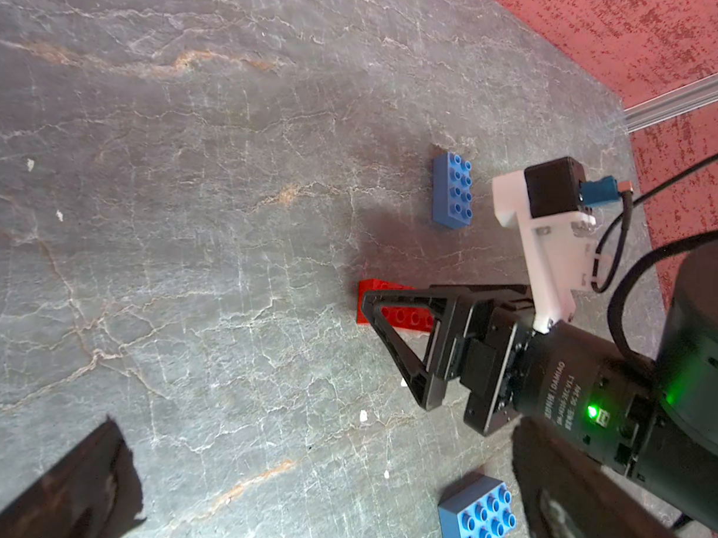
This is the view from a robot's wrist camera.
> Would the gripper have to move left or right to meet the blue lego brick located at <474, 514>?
For the blue lego brick located at <474, 514>, it's right.
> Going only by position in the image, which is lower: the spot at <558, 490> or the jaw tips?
The spot at <558, 490> is lower in the image.
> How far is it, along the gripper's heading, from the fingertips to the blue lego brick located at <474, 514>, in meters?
0.110 meters.
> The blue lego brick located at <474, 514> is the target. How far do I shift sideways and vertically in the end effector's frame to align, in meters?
The in-plane displacement from the gripper axis to the blue lego brick located at <474, 514> amounts to 0.118 meters to the right and 0.240 meters down.
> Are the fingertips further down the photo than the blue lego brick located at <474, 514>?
No.
